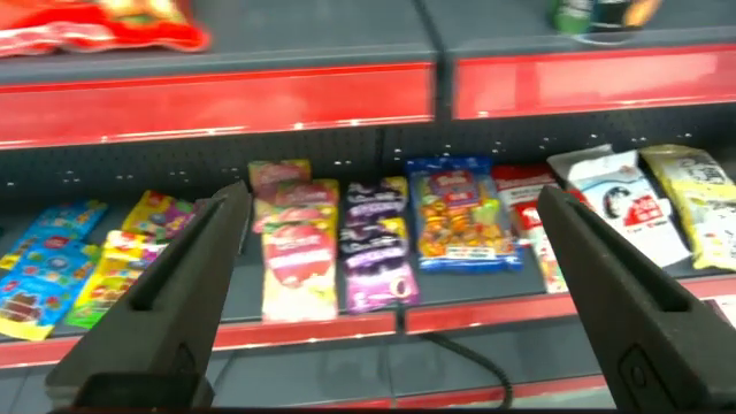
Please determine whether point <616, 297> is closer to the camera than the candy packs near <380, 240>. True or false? true
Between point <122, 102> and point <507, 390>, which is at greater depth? point <507, 390>
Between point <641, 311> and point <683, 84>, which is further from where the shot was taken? point <683, 84>
